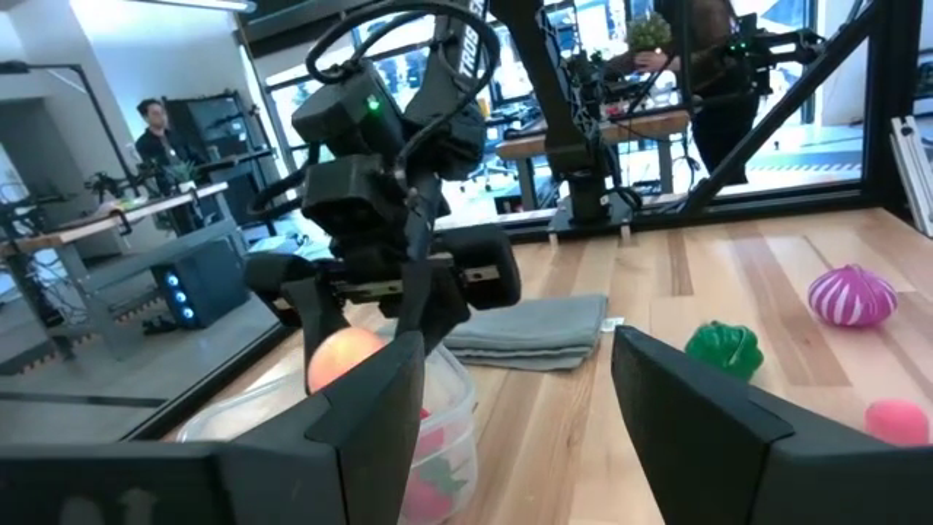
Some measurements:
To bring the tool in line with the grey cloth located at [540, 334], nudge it right.
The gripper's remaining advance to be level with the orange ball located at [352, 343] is 15 centimeters.
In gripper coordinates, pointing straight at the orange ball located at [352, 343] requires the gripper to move down.
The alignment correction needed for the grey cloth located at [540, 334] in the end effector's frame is 6 centimeters to the right and 16 centimeters down.
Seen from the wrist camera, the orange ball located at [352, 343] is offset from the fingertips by 8 centimeters to the left.
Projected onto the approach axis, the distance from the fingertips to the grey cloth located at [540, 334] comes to 32 centimeters.
